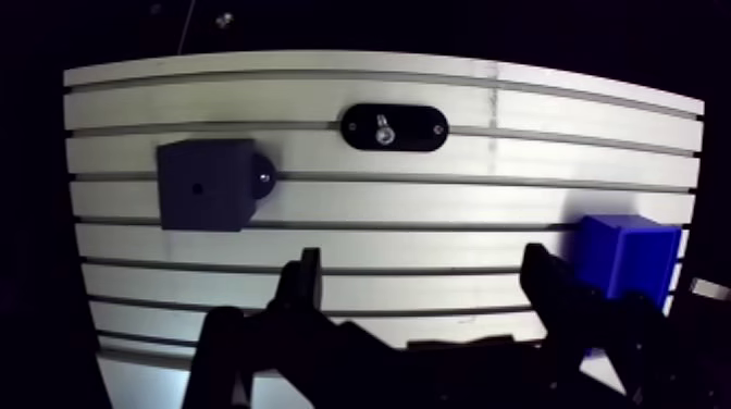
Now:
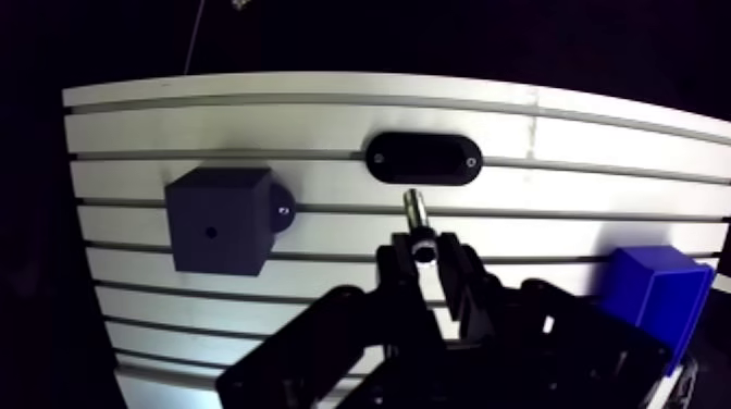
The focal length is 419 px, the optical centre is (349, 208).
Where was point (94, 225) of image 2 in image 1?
[85, 201]
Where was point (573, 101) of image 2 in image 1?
[531, 75]
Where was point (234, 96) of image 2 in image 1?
[222, 74]
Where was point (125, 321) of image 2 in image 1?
[109, 300]
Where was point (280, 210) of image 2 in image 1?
[261, 177]
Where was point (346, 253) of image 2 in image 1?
[324, 221]
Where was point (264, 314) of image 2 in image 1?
[244, 286]
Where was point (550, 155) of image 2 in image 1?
[513, 124]
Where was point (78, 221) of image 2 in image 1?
[70, 198]
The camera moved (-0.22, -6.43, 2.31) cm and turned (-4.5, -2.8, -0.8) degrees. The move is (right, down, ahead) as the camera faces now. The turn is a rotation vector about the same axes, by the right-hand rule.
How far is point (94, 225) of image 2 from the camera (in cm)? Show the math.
In image 1: (85, 201)
Lens distortion: too large to triangulate
Depth by eye ≈ 39.6 cm
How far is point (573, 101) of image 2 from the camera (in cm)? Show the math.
In image 1: (531, 75)
Lens distortion: too large to triangulate
Depth by eye ≈ 34.5 cm
